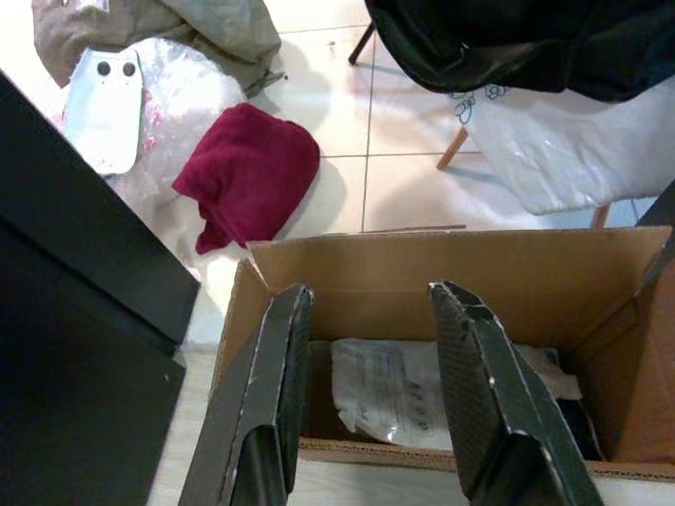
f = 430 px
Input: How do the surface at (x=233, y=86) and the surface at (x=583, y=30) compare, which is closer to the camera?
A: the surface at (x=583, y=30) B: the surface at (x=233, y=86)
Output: A
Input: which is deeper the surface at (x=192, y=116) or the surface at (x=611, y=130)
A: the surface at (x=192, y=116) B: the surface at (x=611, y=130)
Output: A
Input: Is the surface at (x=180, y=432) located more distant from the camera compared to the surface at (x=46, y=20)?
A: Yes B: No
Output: B
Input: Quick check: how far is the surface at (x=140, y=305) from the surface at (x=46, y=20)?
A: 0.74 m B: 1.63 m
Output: A
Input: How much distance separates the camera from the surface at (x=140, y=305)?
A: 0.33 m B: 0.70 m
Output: B
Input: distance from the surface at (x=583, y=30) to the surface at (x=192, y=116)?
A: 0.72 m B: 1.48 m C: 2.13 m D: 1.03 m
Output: A
